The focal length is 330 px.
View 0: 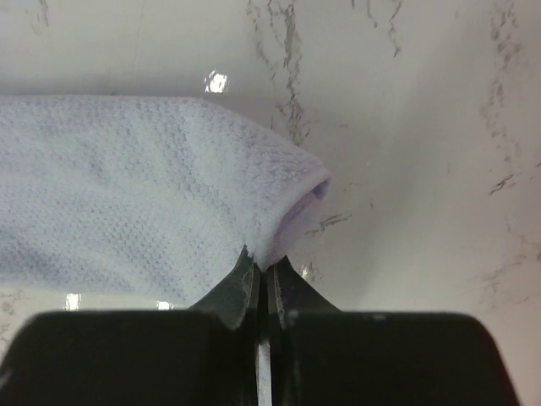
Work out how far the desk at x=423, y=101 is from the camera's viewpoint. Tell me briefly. About 0.160 meters.
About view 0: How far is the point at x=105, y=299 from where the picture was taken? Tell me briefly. Its depth is about 0.245 meters.
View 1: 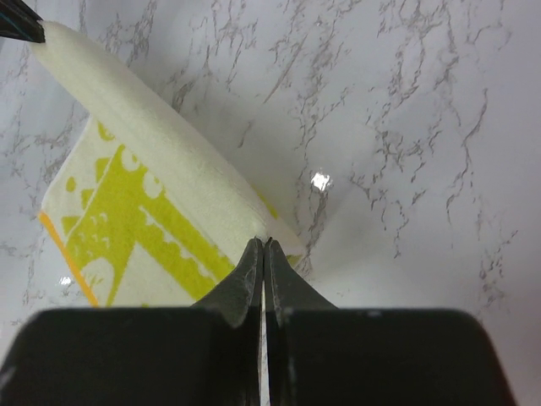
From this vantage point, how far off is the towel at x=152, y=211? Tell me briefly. It's about 0.268 meters away.
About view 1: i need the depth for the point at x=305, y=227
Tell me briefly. 0.211 meters, roughly.
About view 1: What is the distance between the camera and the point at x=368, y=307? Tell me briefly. It's roughly 0.190 meters from the lens.
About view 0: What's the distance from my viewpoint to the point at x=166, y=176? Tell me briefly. The point at x=166, y=176 sits about 0.175 meters away.
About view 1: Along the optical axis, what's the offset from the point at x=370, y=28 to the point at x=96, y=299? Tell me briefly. Estimated 0.106 meters.
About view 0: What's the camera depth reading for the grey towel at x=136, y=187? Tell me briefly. Estimated at 0.185 meters.
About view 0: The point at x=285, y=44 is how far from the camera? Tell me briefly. I'd say 0.163 meters.
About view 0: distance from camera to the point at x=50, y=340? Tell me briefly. Estimated at 0.033 meters.
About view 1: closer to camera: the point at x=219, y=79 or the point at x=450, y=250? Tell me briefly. The point at x=450, y=250 is closest.
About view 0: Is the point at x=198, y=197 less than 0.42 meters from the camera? Yes.
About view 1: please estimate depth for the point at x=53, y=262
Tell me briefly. 0.345 meters or so.
